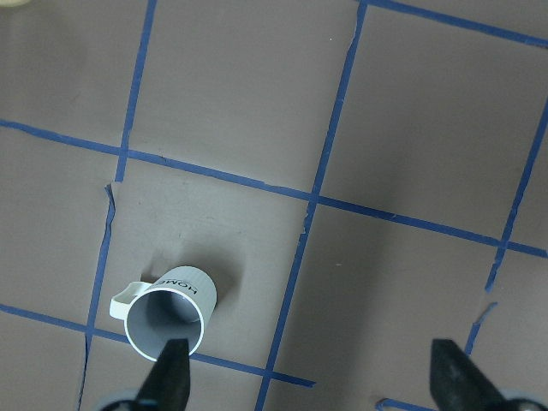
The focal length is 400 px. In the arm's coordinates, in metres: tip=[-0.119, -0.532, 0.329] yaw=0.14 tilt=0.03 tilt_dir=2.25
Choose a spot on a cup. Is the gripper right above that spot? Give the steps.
Cup: at (164, 310)
Spot straight below the gripper: (293, 230)
Offset right in the picture: about -0.167 m
Offset up in the picture: about -0.100 m
Picture right, in the arm's axes = (cos(yaw), sin(yaw)) = (cos(0.14), sin(0.14)) = (0.990, 0.140)
Picture up, in the arm's axes = (-sin(yaw), cos(yaw)) = (-0.140, 0.990)
Move = offset right * picture right + offset up * picture up = -0.167 * (0.990, 0.140) + (-0.100) * (-0.140, 0.990) = (-0.151, -0.122) m
Target = tip + move = (-0.119, -0.532) + (-0.151, -0.122) = (-0.270, -0.654) m
Distance to move = sqrt((-0.151)^2 + (-0.122)^2) = 0.194 m
Lined up (within 0.02 m)? 0.194 >= 0.02, so no
